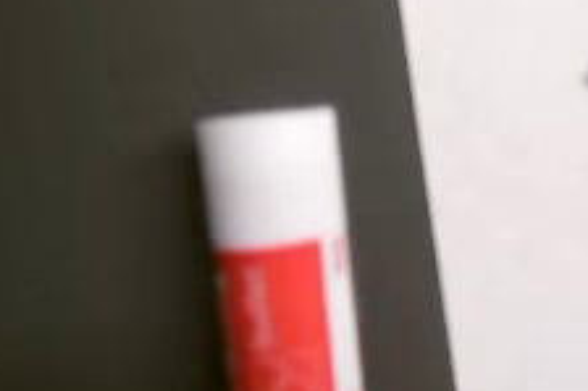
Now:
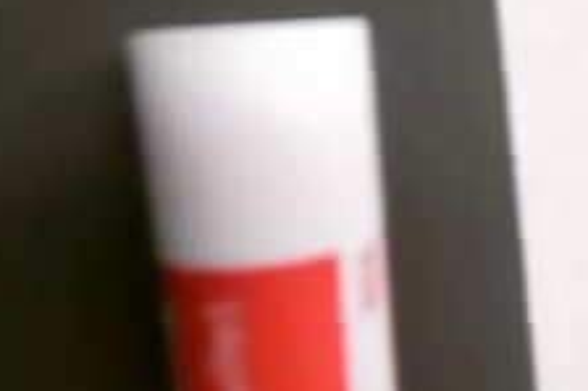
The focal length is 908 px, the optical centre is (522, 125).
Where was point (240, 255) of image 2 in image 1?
[263, 240]
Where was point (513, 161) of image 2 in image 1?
[427, 191]
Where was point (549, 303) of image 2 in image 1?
[456, 284]
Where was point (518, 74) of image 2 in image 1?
[429, 136]
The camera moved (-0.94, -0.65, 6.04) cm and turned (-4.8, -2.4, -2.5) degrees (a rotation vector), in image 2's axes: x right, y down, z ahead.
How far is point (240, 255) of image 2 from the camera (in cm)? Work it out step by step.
Match in image 1: (263, 240)
Lens distortion: small
With the camera's turn undone = (263, 240) rotated by (4.8, 2.4, 2.5) degrees = (302, 152)
Shift in y = 152 - 255 = -103 px
Pixels from centre = 152 - 125 = 27 px
Depth = (focal length · move down - pixels from centre · move ahead) / shift = (908 · (-0.65) - 27 · 6.04) / (-103) = (-590.2 - 163.08) / (-103) = -753.28 / (-103) = 7.3 cm
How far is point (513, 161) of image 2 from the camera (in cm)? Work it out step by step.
Match in image 1: (427, 191)
Lens distortion: small
With the camera's turn undone = (427, 191) rotated by (4.8, 2.4, 2.5) degrees = (464, 111)
Shift in y = 111 - 161 = -50 px
Pixels from centre = 111 - 125 = -14 px
Depth = (focal length · move down - pixels from centre · move ahead) / shift = (908 · (-0.65) - (-14) · 6.04) / (-50) = (-590.2 - (-84.56)) / (-50) = -505.64 / (-50) = 10.1 cm
